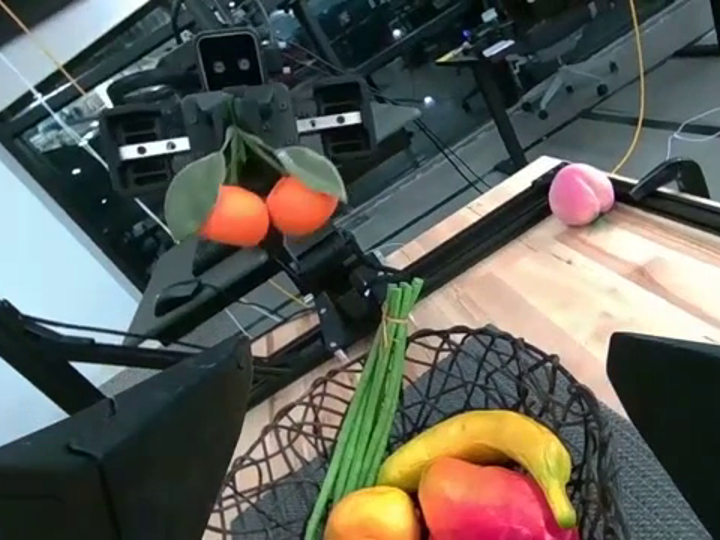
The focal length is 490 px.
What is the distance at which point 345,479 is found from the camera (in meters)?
0.41

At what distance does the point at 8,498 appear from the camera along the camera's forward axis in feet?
0.16

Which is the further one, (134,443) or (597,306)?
(597,306)

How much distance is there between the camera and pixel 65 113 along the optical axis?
3.24 metres

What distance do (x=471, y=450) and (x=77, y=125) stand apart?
12.080ft

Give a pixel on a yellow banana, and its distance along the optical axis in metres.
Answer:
[476,440], 0.357 metres

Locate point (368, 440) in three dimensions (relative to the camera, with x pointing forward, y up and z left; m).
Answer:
(0.422, -0.148, -0.008)

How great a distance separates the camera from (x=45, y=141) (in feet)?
10.71

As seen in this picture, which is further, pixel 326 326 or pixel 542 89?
pixel 542 89

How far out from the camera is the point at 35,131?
3.23m

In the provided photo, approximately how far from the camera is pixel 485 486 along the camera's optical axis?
321mm

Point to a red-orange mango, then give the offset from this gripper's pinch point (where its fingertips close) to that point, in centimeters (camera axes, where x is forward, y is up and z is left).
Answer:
[489, 503], offset (20.3, -13.4, -6.8)

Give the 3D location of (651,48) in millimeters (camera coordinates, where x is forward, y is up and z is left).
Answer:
(3355, 1601, -2110)

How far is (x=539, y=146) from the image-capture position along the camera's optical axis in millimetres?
3080

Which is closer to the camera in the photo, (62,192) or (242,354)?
(242,354)

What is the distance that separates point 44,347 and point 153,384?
64.0cm

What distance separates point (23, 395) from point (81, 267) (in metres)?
0.83

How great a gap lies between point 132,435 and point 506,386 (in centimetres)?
38.1

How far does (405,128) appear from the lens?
101.8 centimetres
